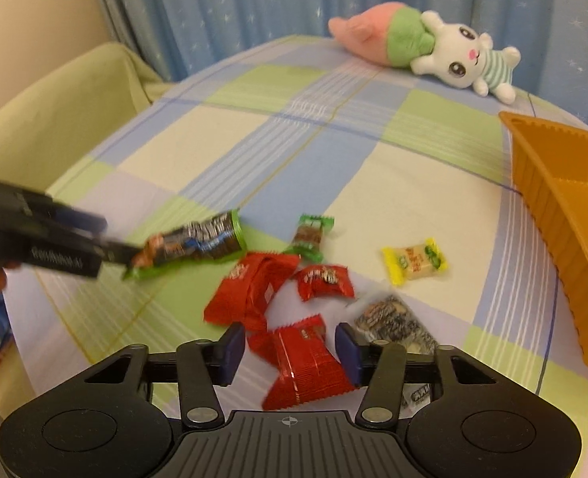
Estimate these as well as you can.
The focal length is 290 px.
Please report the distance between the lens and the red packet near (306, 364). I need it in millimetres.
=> In camera coordinates, the red packet near (306, 364) has a depth of 140 millimeters.
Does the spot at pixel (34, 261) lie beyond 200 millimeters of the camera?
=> Nope.
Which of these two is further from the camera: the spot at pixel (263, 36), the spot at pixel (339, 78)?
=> In this photo, of the spot at pixel (263, 36) and the spot at pixel (339, 78), the more distant one is the spot at pixel (263, 36).
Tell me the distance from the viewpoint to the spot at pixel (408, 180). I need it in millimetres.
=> From the lens, the spot at pixel (408, 180) is about 269 millimeters away.
